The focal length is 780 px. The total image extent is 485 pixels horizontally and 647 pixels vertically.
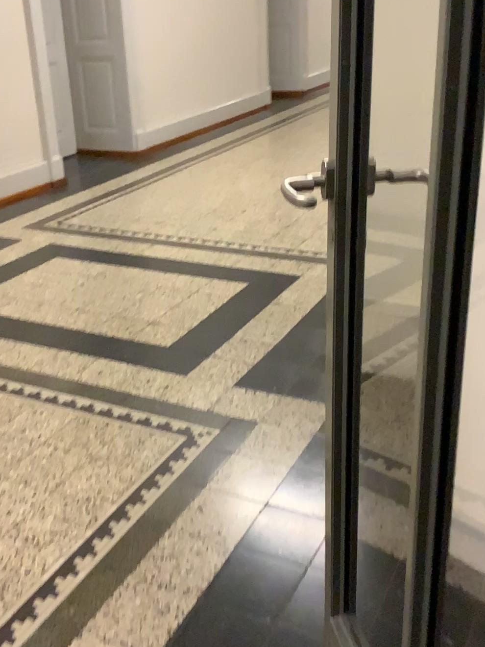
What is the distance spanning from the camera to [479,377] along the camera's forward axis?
5.97 feet

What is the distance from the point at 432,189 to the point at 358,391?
1324 millimetres

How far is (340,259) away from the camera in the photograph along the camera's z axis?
4.49ft

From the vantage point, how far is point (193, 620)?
183cm

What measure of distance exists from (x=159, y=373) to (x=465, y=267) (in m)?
2.14

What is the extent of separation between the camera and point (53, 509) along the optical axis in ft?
7.33

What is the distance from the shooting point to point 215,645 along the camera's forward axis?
1756mm

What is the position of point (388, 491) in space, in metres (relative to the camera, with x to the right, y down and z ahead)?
(0.44, 0.51, 2.43)

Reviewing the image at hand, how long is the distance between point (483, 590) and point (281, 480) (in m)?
0.65

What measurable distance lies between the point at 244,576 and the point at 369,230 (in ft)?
4.66

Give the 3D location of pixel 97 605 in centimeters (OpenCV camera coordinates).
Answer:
(-35, 67, 188)

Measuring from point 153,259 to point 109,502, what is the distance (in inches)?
86.1

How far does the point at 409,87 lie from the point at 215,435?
4.36ft

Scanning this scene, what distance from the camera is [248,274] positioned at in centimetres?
401

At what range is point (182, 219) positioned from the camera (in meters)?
4.96

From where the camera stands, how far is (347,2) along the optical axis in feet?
3.66

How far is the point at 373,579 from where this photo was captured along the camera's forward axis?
1.88 metres

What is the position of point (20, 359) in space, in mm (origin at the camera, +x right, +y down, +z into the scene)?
(-904, 145, 3154)
